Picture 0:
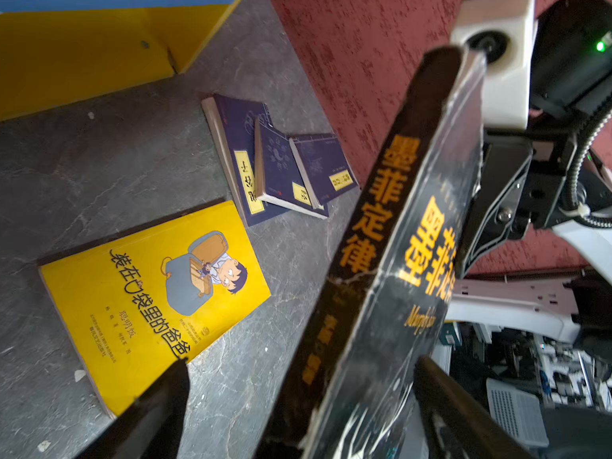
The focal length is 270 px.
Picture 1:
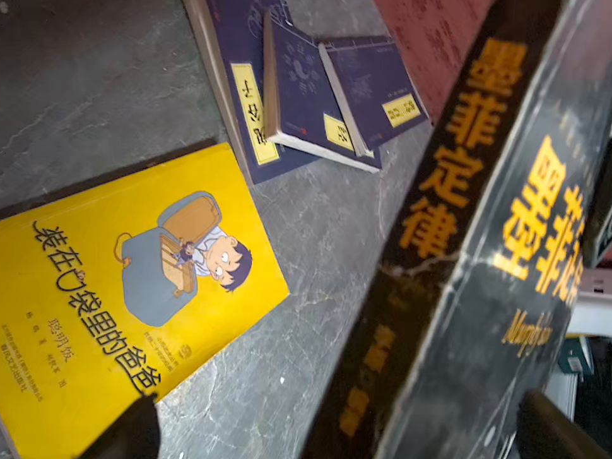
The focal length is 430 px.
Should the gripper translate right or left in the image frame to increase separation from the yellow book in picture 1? right
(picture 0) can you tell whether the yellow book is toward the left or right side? left
